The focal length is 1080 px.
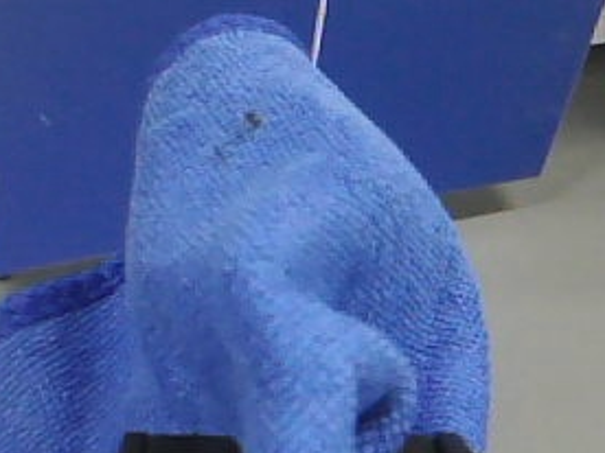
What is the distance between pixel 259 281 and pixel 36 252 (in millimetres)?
1259

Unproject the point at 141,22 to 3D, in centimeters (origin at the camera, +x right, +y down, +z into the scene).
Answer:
(-17.3, -21.8, 115.9)

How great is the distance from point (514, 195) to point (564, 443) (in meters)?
0.468

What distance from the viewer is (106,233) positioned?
135.2cm

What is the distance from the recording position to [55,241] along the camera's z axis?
133.0 cm

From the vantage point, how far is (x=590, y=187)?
1.742m

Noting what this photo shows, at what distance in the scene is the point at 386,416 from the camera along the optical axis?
4.39 inches

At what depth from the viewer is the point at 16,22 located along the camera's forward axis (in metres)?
1.103

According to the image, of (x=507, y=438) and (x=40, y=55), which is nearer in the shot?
(x=40, y=55)

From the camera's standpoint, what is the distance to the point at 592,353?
1477 millimetres

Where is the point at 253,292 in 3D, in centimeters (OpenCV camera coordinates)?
(-0.5, 0.7, 11.5)

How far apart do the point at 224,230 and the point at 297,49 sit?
46 millimetres

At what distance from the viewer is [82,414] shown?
165 mm

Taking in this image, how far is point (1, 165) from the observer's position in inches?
48.08

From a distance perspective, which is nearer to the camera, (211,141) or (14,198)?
(211,141)

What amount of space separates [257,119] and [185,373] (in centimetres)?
3.5

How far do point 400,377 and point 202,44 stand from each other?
67 mm

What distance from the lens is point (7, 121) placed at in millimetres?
1183

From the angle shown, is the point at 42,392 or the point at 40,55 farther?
the point at 40,55

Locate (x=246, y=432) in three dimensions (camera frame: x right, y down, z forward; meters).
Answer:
(-0.005, 0.020, 0.105)

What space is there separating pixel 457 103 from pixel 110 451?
1.299 m

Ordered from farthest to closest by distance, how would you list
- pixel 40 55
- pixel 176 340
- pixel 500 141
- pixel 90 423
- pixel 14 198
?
pixel 500 141
pixel 14 198
pixel 40 55
pixel 90 423
pixel 176 340

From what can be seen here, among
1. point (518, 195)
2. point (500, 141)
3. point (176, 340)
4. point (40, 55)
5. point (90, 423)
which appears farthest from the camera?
point (518, 195)
